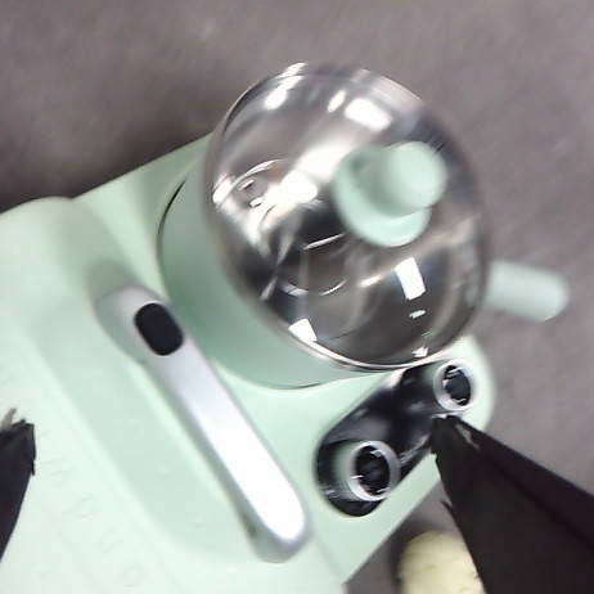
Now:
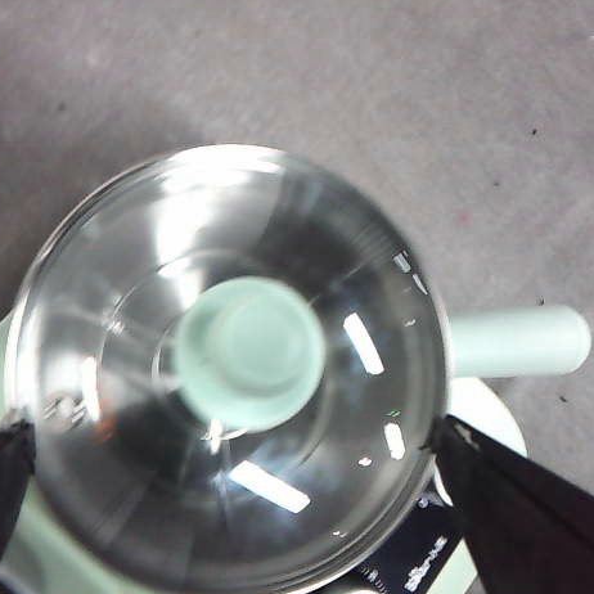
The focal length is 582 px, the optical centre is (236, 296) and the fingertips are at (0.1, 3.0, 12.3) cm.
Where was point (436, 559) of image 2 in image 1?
[410, 461]
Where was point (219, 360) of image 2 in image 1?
[376, 182]
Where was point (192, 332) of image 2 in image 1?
[351, 167]
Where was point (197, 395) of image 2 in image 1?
[349, 204]
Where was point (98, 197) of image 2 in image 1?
[287, 73]
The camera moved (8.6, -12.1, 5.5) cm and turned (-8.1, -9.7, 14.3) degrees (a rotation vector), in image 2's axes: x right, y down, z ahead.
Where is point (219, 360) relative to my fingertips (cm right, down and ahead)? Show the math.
In image 1: (376, 182)
Lens distortion: small
With the camera's turn undone = (376, 182) rotated by (8.1, 9.7, -14.3) degrees = (446, 37)
Shift in y = 37 - 360 = -323 px
Pixels from centre = 37 - 296 = -259 px
Depth = (focal length * move down - pixels from centre * move ahead) / shift = (582 * (-12.1) - (-259) * 5.5) / (-323) = (-7042.2 - (-1424.5)) / (-323) = -5617.7 / (-323) = 17.4 cm
Right of the camera = (x - centre x) * depth / focal length = (219 - 236) * 17.4 / 582 = -0.5 cm
Down from the camera = (y - centre y) * depth / focal length = (360 - 296) * 17.4 / 582 = 1.9 cm
Offset = (right, down, depth) - fingertips = (-0.5, 1.9, 17.4) - (0.1, 3.0, 12.3) = (-0.6, -1.1, 5.1) cm
Between the fingers? no
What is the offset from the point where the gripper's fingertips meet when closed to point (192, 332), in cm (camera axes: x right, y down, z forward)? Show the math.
In image 1: (351, 167)
Lens distortion: small
With the camera's turn undone = (351, 167) rotated by (8.1, 9.7, -14.3) degrees = (415, 29)
Shift in y = 29 - 332 = -303 px
Pixels from centre = 29 - 296 = -267 px
Depth = (focal length * move down - pixels from centre * move ahead) / shift = (582 * (-12.1) - (-267) * 5.5) / (-303) = (-7042.2 - (-1468.5)) / (-303) = -5573.7 / (-303) = 18.4 cm
Right of the camera = (x - centre x) * depth / focal length = (192 - 236) * 18.4 / 582 = -1.4 cm
Down from the camera = (y - centre y) * depth / focal length = (332 - 296) * 18.4 / 582 = 1.1 cm
Offset = (right, down, depth) - fingertips = (-1.4, 1.1, 18.4) - (0.1, 3.0, 12.3) = (-1.5, -1.9, 6.1) cm
Between the fingers? no
